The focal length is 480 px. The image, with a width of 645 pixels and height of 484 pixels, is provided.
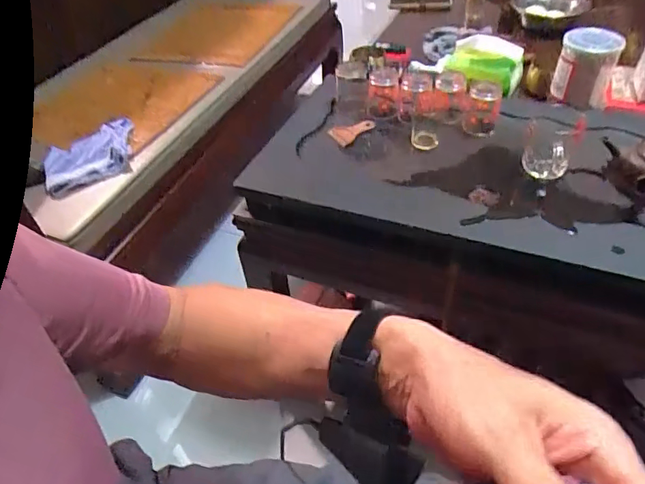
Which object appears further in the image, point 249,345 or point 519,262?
point 519,262

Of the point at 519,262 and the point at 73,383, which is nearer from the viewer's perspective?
the point at 73,383

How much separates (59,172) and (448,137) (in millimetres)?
765

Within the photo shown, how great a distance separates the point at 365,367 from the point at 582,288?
0.405 metres

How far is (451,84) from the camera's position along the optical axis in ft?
2.349

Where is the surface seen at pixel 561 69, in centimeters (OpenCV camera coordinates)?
(37.2, -26.8, 74.7)

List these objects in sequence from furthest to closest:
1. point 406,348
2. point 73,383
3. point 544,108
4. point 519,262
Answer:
point 544,108 → point 519,262 → point 73,383 → point 406,348

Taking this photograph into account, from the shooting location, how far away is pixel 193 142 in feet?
4.551

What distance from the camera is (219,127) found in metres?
1.289

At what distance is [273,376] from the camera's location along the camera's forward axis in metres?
0.321

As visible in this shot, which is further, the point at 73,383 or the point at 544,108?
the point at 544,108

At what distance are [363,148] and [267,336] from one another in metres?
0.451

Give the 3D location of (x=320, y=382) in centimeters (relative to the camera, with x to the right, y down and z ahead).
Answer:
(-0.2, 8.9, 30.3)

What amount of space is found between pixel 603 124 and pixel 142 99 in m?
0.977

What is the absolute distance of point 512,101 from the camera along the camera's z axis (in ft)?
2.480

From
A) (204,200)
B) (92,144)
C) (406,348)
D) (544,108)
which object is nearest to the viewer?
(406,348)

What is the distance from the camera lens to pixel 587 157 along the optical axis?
2.170ft

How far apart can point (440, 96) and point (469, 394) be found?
61.4 centimetres

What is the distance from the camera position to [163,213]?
4.625ft

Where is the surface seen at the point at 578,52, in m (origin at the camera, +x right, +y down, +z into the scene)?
(0.397, -0.294, 0.744)

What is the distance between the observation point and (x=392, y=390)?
264mm

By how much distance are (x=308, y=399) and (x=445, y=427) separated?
11.9 centimetres

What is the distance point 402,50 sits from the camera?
985 millimetres
